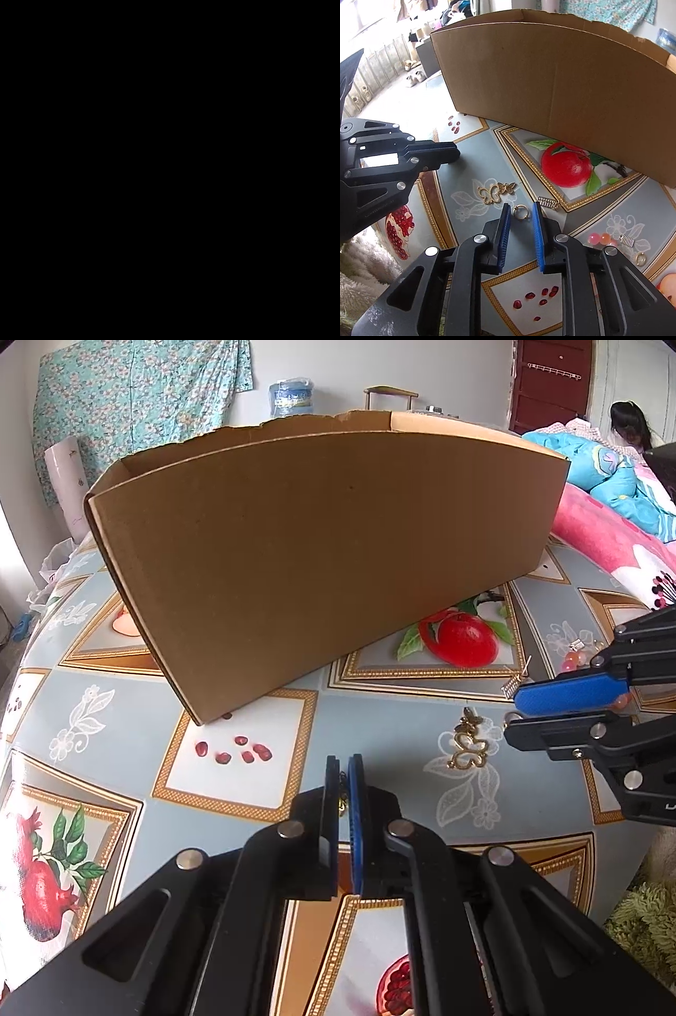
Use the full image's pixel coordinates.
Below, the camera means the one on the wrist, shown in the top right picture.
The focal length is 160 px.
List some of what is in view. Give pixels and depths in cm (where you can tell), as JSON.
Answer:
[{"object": "butterfly pendant", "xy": [496, 192], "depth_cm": 13.9}, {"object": "gold ring", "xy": [520, 213]}]

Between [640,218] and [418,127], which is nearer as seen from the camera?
[640,218]

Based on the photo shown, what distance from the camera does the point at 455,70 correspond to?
0.130 meters

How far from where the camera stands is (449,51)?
11.0cm

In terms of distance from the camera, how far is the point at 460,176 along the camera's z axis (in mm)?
150

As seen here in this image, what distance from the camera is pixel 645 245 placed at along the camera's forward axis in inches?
3.68

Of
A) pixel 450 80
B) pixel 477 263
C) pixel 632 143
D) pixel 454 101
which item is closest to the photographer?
pixel 477 263

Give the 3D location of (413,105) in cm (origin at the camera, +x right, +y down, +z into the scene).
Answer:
(-16.7, -10.8, 22.9)

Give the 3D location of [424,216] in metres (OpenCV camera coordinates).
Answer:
(-0.081, 0.046, 0.132)

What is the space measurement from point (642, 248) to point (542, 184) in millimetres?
118

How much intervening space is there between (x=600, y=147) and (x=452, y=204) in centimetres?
15.0

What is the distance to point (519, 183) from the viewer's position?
0.463 feet

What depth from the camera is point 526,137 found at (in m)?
0.165

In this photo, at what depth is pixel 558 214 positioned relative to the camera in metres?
0.123

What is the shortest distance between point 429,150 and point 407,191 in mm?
45

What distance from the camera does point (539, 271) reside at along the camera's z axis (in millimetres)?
102

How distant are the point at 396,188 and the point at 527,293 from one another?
0.404ft

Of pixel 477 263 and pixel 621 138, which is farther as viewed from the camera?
pixel 621 138
